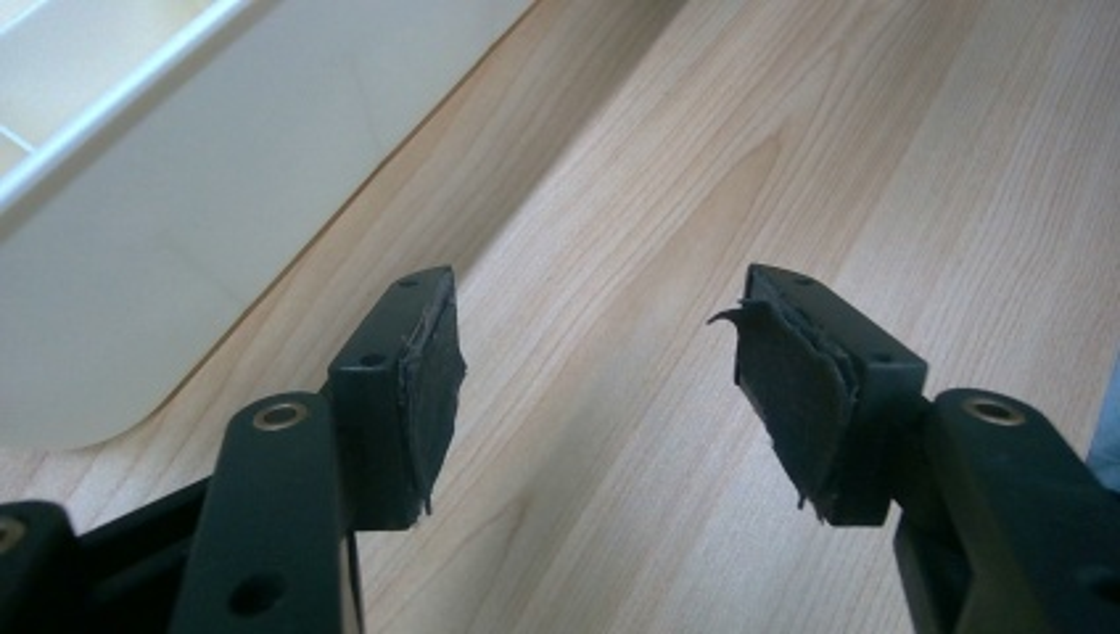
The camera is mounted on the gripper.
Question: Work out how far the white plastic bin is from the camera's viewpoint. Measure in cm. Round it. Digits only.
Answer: 10

